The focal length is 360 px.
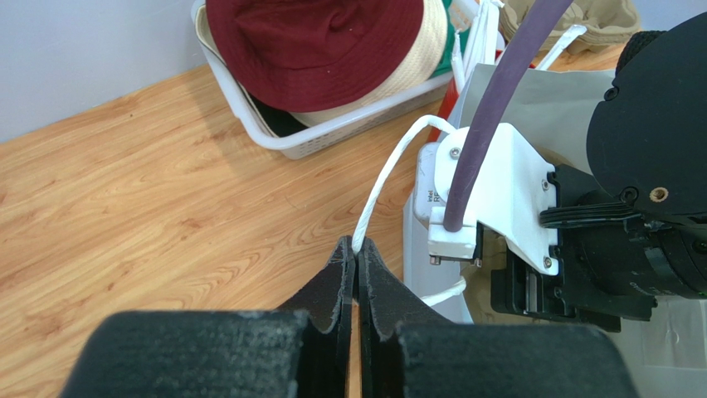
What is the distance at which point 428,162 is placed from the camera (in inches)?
6.60

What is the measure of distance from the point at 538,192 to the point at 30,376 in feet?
1.708

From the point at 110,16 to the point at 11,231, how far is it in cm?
29.2

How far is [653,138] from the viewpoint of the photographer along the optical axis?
12.4 cm

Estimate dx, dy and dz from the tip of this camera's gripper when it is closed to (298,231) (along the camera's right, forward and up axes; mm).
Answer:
(-77, 308, -19)

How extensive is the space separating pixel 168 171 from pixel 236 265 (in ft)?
0.546

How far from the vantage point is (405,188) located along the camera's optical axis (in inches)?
19.20

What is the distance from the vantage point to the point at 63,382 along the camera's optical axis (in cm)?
37.9

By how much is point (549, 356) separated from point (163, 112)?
589mm

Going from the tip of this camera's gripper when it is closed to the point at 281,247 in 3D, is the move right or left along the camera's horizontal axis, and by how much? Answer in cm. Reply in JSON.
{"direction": "left", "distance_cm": 9.6}

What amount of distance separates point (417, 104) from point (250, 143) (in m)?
0.242

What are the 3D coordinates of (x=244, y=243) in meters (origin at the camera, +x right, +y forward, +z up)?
(-0.144, 0.448, -0.051)

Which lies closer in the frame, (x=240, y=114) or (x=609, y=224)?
(x=609, y=224)

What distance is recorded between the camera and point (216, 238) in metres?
0.448

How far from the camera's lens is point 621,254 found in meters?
0.164

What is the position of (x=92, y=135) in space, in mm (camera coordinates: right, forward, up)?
(-373, 496, 94)

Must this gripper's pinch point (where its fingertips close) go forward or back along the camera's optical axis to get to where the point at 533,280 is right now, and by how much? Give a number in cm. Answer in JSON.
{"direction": "forward", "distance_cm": 2.9}

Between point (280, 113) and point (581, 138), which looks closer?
point (581, 138)

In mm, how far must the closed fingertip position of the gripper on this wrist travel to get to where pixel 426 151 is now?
58

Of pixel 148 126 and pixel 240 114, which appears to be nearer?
pixel 240 114

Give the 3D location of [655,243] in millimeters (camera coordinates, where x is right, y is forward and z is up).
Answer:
(126, 151, -17)

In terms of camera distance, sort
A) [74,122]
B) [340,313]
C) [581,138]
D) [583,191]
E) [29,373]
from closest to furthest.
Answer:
[340,313] → [583,191] → [581,138] → [29,373] → [74,122]

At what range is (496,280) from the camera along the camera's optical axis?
0.633ft

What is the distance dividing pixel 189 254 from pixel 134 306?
81mm

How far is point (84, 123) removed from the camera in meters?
0.503

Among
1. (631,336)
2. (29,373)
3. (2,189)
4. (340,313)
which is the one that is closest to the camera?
(340,313)

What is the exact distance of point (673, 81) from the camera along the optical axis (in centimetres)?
11.6
